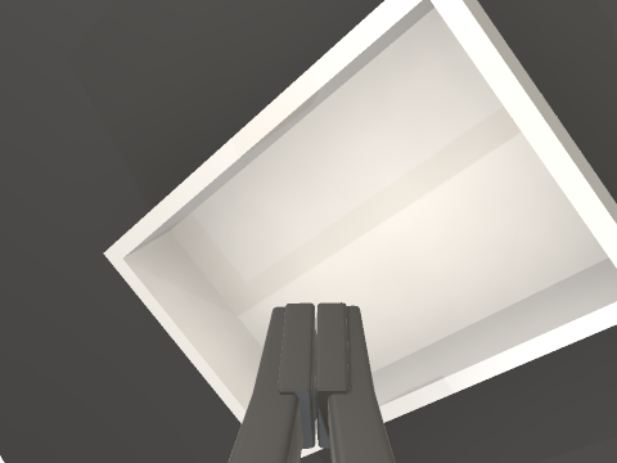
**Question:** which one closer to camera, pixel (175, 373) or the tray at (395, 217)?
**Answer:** The tray at (395, 217)

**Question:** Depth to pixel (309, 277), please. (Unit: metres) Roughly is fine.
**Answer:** 0.18 m

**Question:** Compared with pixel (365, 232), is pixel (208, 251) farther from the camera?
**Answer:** Yes

